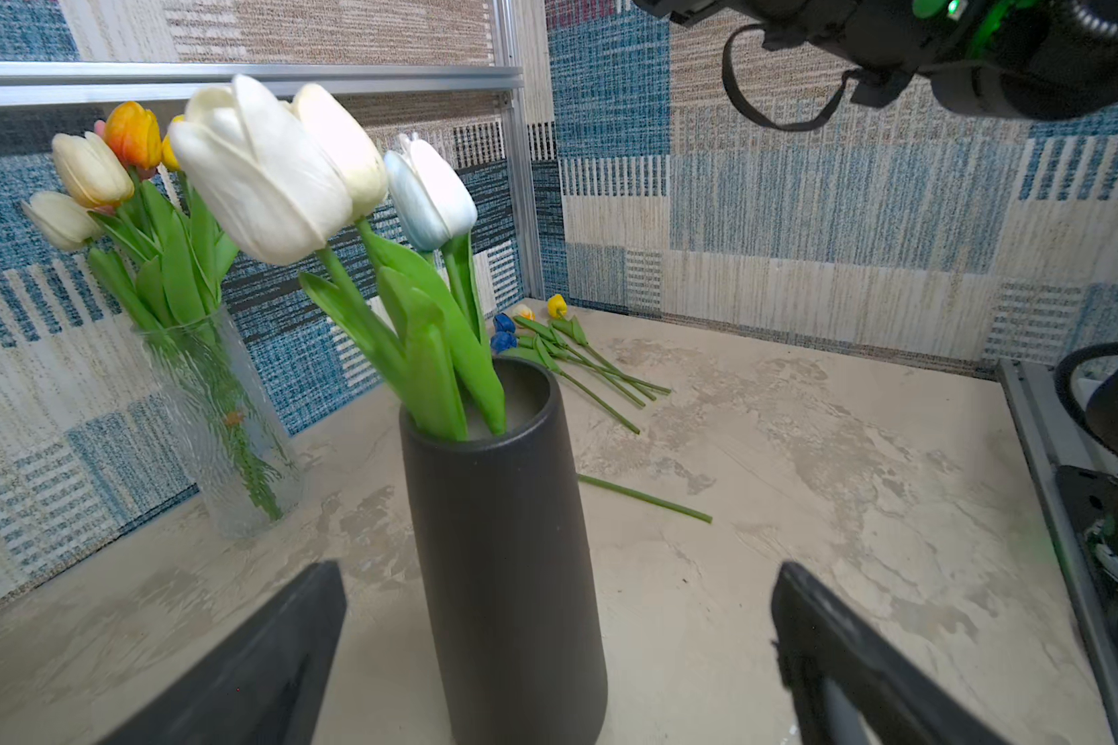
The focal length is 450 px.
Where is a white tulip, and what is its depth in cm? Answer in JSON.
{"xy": [432, 198], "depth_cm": 18.7}
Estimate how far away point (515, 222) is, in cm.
91.0
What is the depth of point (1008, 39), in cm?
19.9
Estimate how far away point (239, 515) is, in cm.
42.2
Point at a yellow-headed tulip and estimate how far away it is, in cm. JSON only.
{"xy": [132, 134], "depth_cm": 34.2}
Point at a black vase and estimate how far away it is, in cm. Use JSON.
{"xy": [499, 528], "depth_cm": 18.3}
